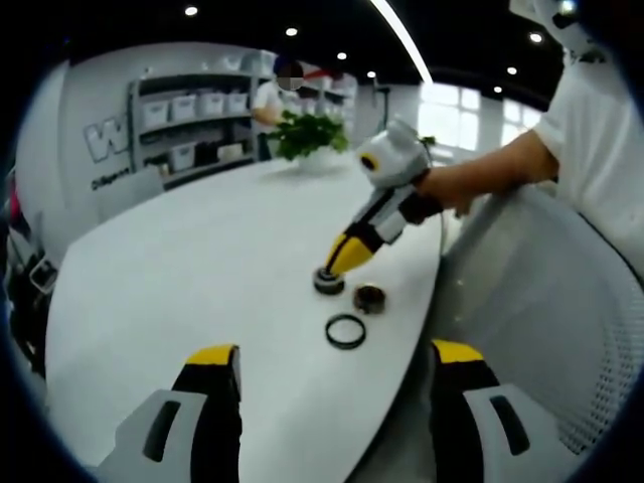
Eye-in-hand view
how far away is the metal wheel located at (327, 284) from the camera in this shot
Answer in cm. Just the number. -> 27.1
Any idea how far pixel (160, 255) is from the metal wheel located at (327, 284)? Answer in cm. Just the number. -> 36.7
Roughly how much farther back than pixel (164, 217) is pixel (344, 165)? Answer in cm. Just the number. -> 59.7
which one closer to camera, pixel (160, 255) or pixel (355, 250)? -> pixel (355, 250)
